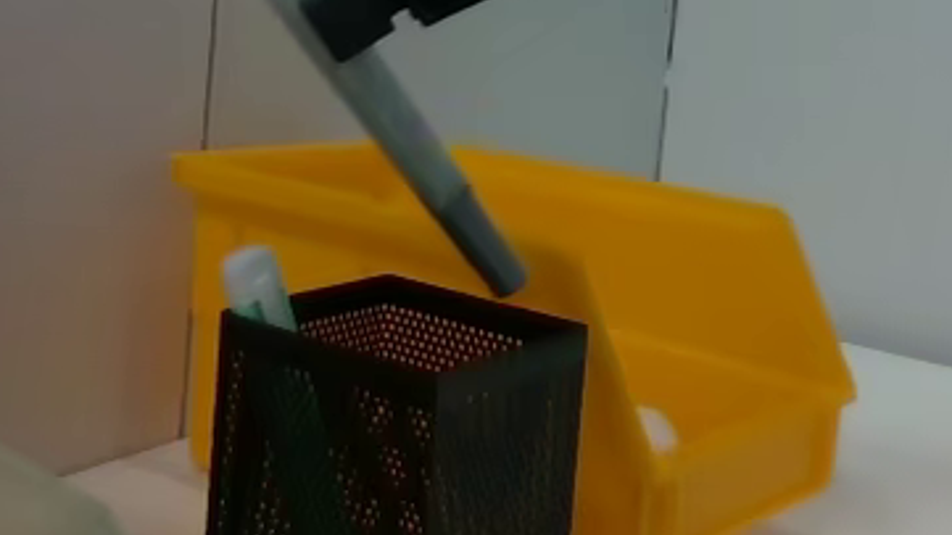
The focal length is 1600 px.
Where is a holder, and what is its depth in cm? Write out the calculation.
Location: (391, 517)
Edges: (209, 475), (572, 500)
Apparent size = √((572 - 209)² + (500 - 475)²) = 364 px
Physical size ≈ 9.7 cm
Depth = focal length · physical size / apparent size = 1600 · 9.7 / 364 = 42.6 cm
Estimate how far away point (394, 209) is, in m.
0.534
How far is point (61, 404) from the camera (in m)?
0.587
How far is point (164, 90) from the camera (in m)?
0.606
